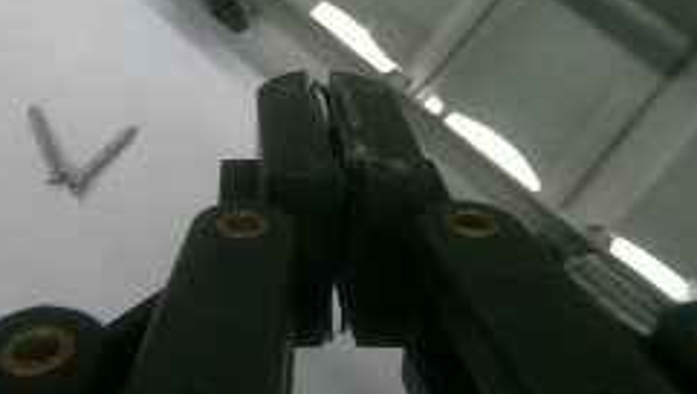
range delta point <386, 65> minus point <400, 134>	3 inches.
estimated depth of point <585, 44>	7 inches.
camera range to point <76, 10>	7 inches.
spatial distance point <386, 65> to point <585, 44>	2 inches.
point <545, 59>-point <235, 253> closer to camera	Point <235, 253>.
